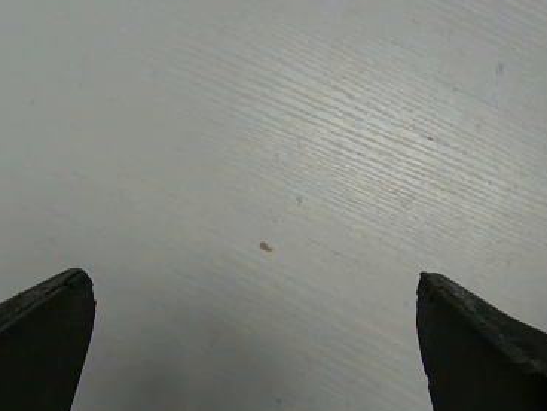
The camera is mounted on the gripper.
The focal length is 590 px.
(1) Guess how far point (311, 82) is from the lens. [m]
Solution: around 0.30 m
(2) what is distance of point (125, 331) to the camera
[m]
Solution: around 0.30 m
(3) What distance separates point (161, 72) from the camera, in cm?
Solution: around 31 cm
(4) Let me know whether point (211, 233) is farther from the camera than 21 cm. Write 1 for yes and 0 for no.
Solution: 1
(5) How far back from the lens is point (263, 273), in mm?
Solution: around 302 mm
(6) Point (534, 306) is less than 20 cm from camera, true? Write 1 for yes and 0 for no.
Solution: 0
